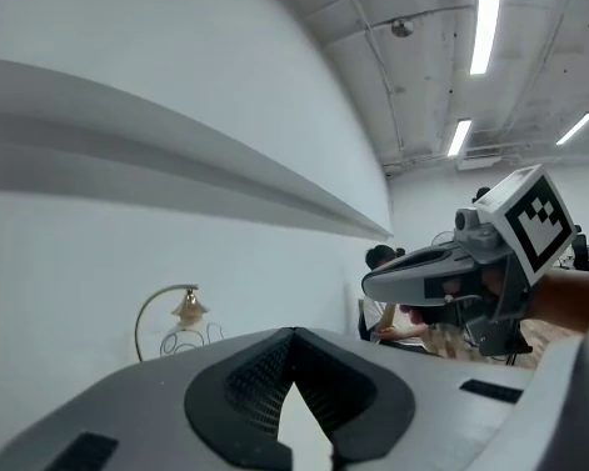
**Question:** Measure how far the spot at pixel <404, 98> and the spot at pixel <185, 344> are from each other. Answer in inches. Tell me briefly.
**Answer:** roughly 135.6 inches

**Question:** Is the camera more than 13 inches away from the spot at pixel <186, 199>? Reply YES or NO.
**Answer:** YES

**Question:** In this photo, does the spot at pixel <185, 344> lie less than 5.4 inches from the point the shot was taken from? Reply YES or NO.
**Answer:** NO

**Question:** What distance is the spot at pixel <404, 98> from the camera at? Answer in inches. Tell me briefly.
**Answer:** Around 86.5 inches.

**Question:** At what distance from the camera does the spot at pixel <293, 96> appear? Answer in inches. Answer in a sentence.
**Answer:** The depth is 27.5 inches.

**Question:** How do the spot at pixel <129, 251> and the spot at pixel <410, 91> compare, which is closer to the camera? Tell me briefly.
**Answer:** Should be the spot at pixel <129, 251>.

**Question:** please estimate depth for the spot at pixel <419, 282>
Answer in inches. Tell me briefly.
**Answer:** Maybe 5.4 inches.

